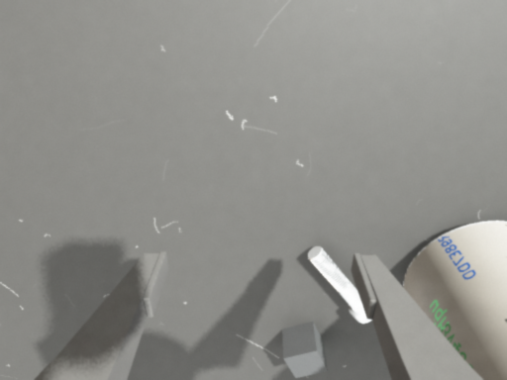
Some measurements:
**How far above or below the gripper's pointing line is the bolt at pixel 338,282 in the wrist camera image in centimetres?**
4.2 centimeters down

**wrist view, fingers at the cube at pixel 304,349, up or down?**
Down

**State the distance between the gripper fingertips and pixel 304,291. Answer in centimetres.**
About 7.7 centimeters

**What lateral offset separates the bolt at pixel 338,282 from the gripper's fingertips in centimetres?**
3.7 centimeters right

